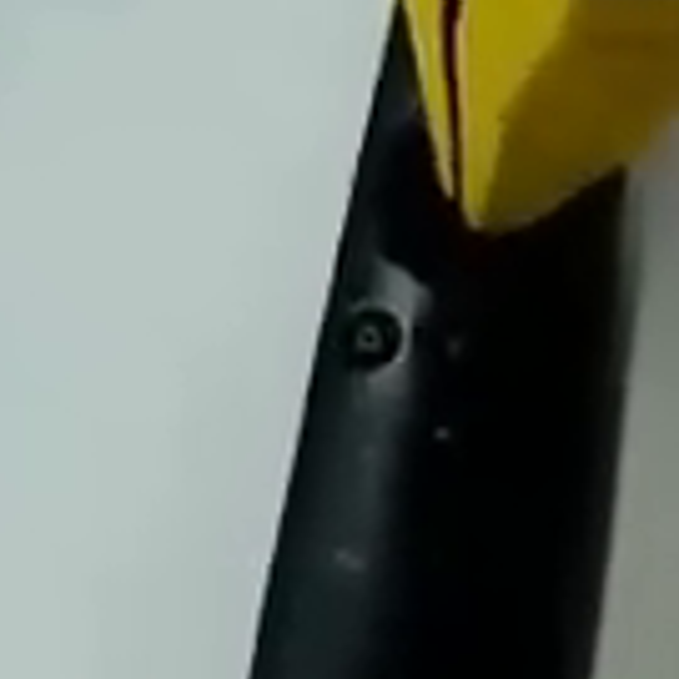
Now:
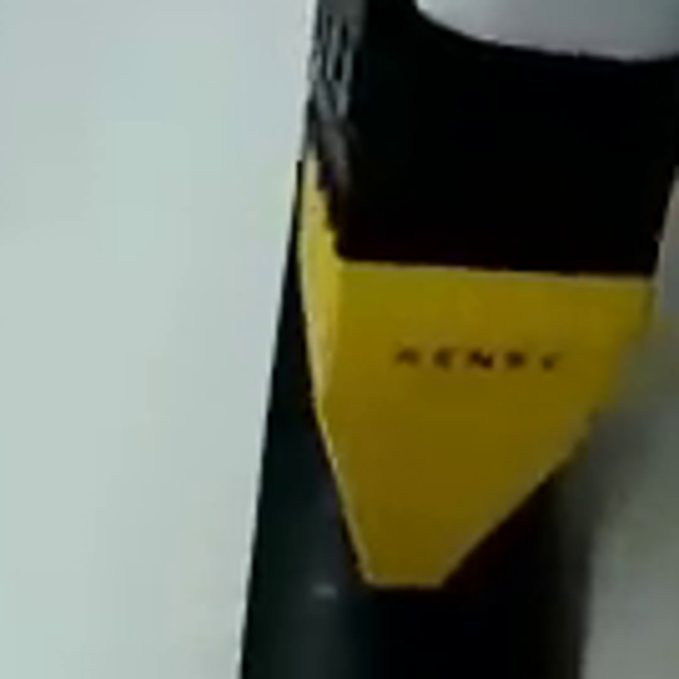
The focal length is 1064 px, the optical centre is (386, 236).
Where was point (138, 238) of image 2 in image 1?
[188, 170]
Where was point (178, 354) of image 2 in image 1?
[223, 291]
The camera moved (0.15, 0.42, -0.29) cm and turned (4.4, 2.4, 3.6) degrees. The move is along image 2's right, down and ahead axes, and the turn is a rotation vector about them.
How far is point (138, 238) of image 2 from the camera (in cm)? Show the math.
In image 1: (188, 170)
Lens distortion: small
With the camera's turn undone = (188, 170) rotated by (-4.4, -2.4, -3.6) degrees = (141, 266)
Disparity in y = 266 − 238 = 28 px
Pixels from centre = 266 − 236 = 30 px
Depth = (focal length × move down − pixels from centre × move ahead) ÷ disparity = (1064 × 0.42 − 30 × (-0.29)) ÷ 28 = (446.88 − (-8.7)) ÷ 28 = 455.58 ÷ 28 = 16.3 cm
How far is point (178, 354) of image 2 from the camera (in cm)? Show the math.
In image 1: (223, 291)
Lens distortion: small
With the camera's turn undone = (223, 291) rotated by (-4.4, -2.4, -3.6) degrees = (182, 386)
Disparity in y = 386 − 354 = 32 px
Pixels from centre = 386 − 236 = 150 px
Depth = (focal length × move down − pixels from centre × move ahead) ÷ disparity = (1064 × 0.42 − 150 × (-0.29)) ÷ 32 = (446.88 − (-43.5)) ÷ 32 = 490.38 ÷ 32 = 15.3 cm
